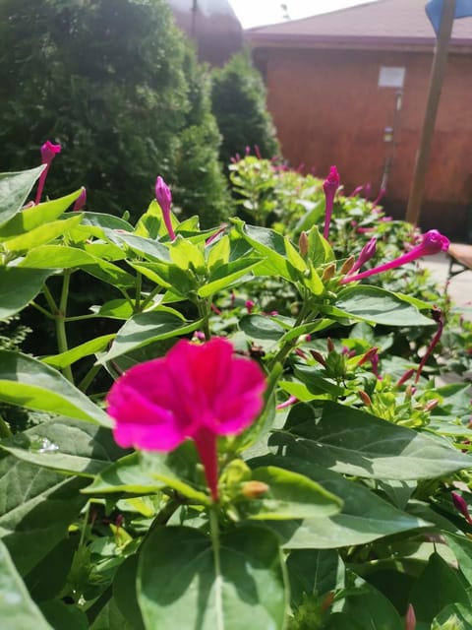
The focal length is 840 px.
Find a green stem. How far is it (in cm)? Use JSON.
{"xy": [63, 323], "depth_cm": 30.8}
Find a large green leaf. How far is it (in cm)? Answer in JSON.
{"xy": [343, 524], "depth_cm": 21.3}
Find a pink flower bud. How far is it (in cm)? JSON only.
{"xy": [329, 197], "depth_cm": 30.4}
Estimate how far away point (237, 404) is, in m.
0.189
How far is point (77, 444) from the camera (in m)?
0.233
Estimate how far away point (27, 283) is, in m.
0.237
